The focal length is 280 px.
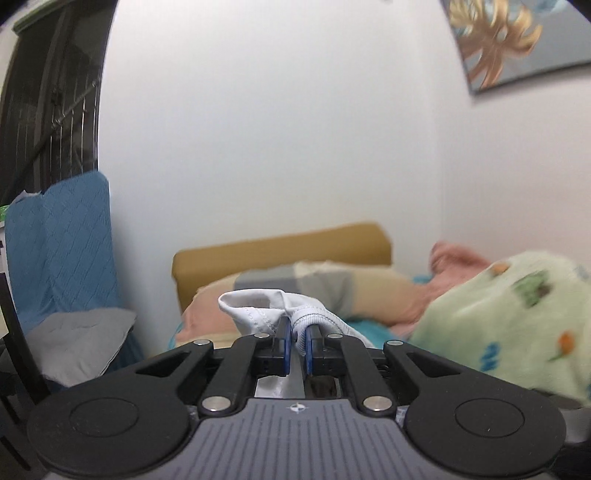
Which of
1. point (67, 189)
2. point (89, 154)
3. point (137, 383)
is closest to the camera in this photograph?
point (137, 383)

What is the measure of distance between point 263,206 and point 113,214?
0.620 metres

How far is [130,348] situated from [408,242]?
1207 mm

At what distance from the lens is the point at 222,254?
3.032 feet

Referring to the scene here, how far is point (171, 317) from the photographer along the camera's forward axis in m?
1.029

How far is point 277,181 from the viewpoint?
3.360 ft

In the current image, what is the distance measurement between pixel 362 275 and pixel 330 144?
23.33 inches

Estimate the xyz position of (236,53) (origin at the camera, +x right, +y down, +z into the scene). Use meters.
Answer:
(-0.259, -0.842, 0.882)

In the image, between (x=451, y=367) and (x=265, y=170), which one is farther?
(x=265, y=170)

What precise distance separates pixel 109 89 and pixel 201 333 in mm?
1091

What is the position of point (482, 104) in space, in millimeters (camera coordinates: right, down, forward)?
(732, -611, 784)

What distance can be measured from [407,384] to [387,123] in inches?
48.41

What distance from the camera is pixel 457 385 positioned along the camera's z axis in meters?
0.062

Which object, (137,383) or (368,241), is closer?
(137,383)

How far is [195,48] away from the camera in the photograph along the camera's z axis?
0.839 meters

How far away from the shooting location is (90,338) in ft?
1.885

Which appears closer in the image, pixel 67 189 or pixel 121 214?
pixel 67 189

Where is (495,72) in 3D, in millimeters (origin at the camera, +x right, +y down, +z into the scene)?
(725, -683, 635)

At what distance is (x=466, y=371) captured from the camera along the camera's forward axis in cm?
6.9

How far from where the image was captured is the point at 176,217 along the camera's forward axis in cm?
96.8

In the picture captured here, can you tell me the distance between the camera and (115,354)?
595mm

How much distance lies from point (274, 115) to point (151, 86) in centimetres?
53.6

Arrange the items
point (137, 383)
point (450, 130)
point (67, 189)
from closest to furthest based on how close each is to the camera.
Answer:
1. point (137, 383)
2. point (67, 189)
3. point (450, 130)
